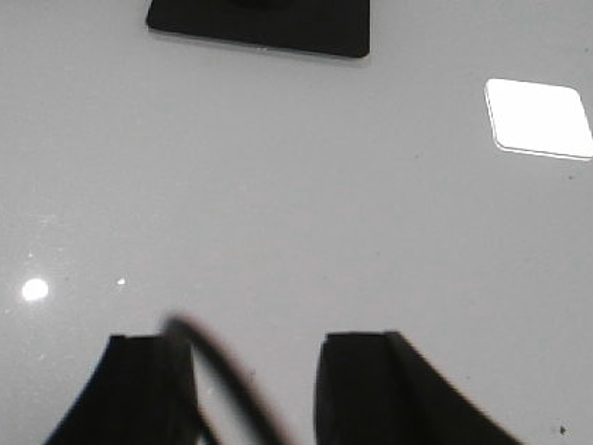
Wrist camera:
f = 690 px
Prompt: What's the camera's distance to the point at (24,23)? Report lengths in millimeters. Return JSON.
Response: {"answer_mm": 479}

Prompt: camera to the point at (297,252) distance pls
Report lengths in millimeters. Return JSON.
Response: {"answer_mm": 392}

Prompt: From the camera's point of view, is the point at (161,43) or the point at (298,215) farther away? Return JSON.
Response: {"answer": "point at (161,43)"}

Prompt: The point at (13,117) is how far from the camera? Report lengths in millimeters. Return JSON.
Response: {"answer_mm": 422}

